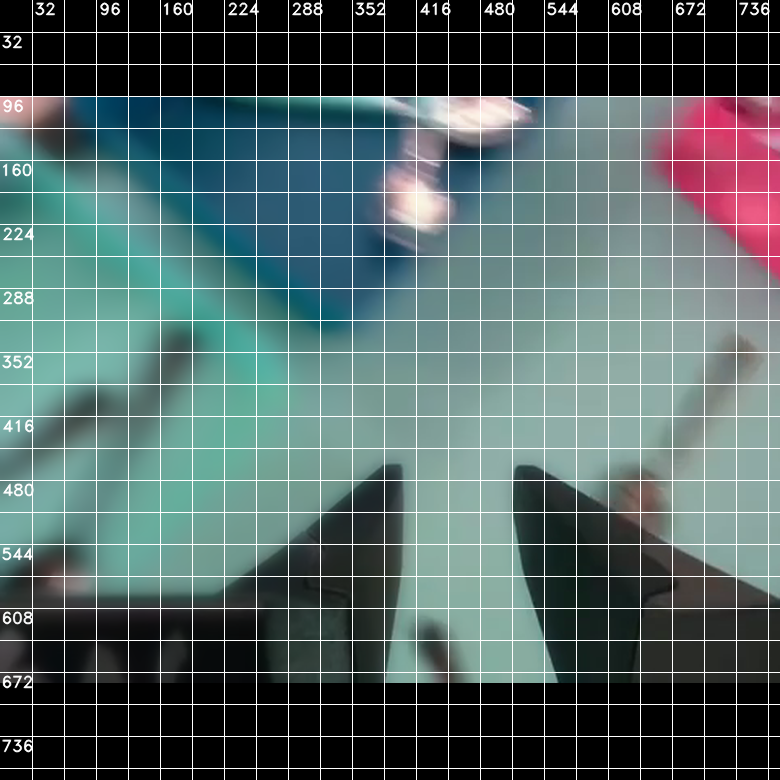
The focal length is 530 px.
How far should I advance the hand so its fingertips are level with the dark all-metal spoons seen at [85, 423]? Around 14.6cm forward.
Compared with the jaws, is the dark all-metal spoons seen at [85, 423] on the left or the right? Going by the photo, left.
